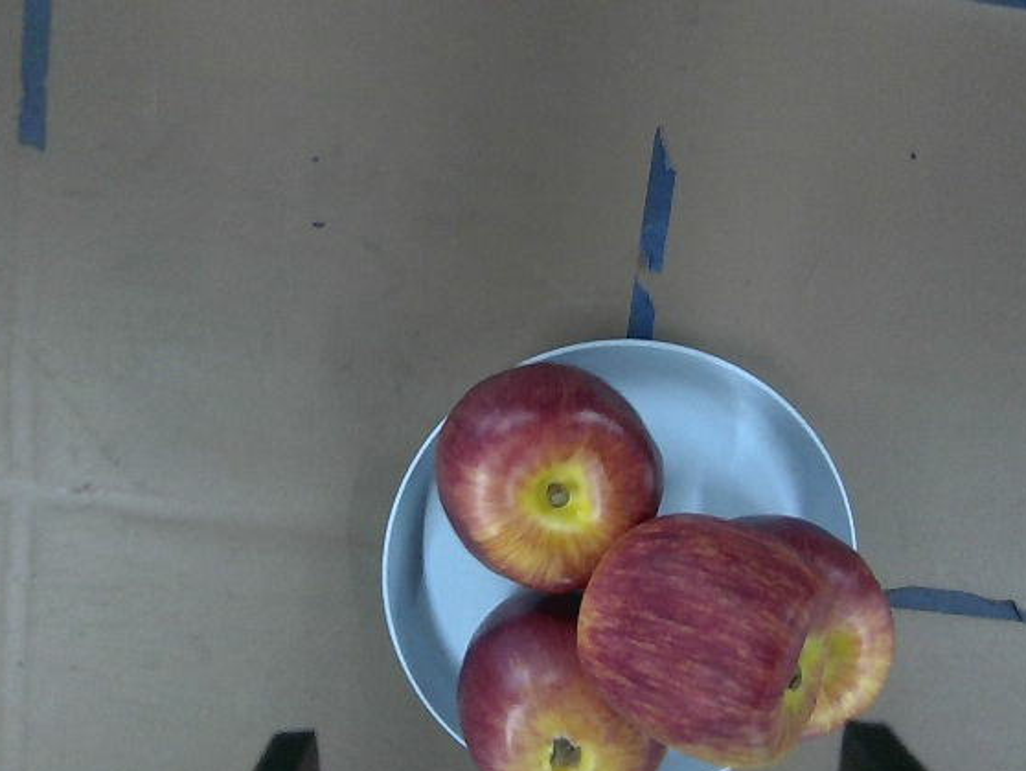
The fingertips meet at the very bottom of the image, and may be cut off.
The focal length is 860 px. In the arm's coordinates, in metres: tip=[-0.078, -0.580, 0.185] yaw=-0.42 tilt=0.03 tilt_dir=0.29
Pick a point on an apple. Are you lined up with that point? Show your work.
Apple: at (550, 464)
Spot straight below the gripper: (540, 587)
Gap right in the picture: about 0.004 m
Gap up in the picture: about 0.040 m
Picture right, in the arm's axes = (cos(yaw), sin(yaw)) = (cos(-0.42), sin(-0.42)) = (0.913, -0.408)
Picture up, in the arm's axes = (-sin(yaw), cos(yaw)) = (0.408, 0.913)
Move = gap right * picture right + gap up * picture up = 0.004 * (0.913, -0.408) + 0.040 * (0.408, 0.913) = (0.020, 0.035) m
Target = tip + move = (-0.078, -0.580) + (0.020, 0.035) = (-0.058, -0.545) m
Distance to move = sqrt(0.020^2 + 0.035^2) = 0.040 m
Lined up (within 0.02 m)? 0.040 >= 0.02, so no
